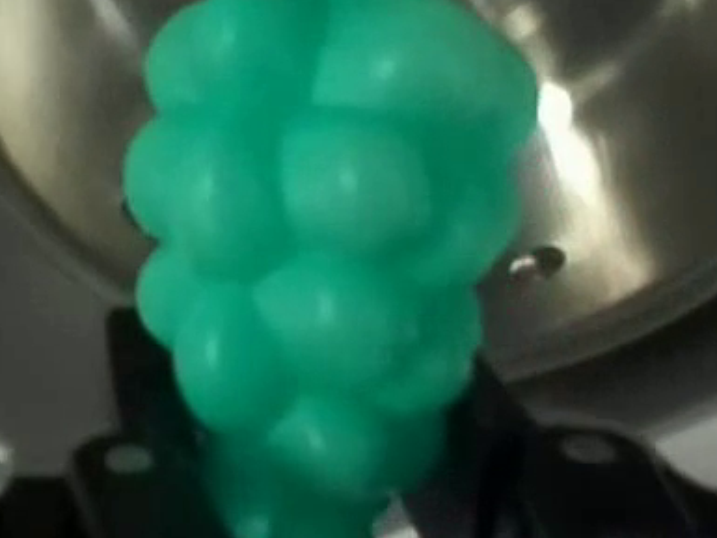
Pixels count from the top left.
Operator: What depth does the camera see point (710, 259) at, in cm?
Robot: 20.1 cm
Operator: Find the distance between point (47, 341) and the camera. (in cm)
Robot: 23.4 cm
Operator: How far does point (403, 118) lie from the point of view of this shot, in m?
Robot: 0.131 m
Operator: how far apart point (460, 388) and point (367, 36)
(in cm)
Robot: 3.7 cm
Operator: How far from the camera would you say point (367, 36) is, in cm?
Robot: 13.2 cm
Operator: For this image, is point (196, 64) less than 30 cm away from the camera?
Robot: yes
